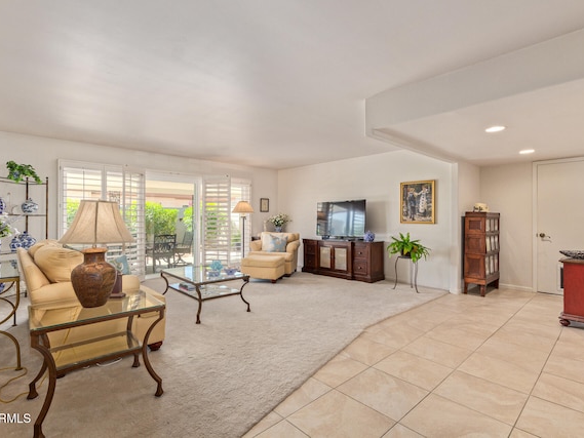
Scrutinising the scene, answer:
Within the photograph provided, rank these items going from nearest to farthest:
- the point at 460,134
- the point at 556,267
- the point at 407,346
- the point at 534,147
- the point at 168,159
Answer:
the point at 407,346 < the point at 460,134 < the point at 534,147 < the point at 556,267 < the point at 168,159

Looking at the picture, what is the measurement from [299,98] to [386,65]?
37.9 inches

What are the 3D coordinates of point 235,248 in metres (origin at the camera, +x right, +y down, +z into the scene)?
(-1.25, 0.66, 6.93)

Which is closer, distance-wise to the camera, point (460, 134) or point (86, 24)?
point (86, 24)

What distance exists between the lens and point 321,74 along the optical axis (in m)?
2.62

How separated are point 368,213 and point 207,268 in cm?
328

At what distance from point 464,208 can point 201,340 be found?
4.45 metres

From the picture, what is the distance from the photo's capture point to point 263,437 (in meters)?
1.71

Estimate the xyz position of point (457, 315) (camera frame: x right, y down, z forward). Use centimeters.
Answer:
(201, 117, 388)

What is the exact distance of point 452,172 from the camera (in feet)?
16.6

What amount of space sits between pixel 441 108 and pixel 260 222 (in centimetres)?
524

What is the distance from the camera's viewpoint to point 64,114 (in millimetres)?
3579

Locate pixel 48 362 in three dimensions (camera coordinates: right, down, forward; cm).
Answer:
(-139, 82, 177)

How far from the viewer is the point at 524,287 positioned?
523 cm

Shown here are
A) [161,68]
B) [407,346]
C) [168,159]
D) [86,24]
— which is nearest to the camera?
[86,24]

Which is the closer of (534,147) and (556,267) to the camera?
(534,147)

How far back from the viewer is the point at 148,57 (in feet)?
7.63

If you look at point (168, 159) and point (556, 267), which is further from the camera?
point (168, 159)

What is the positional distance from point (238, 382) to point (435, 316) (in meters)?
2.64

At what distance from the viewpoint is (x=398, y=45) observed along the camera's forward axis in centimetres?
218

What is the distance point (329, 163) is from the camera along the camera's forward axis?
6794mm

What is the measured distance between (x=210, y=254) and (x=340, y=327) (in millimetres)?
3782

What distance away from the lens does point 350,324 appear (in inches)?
137
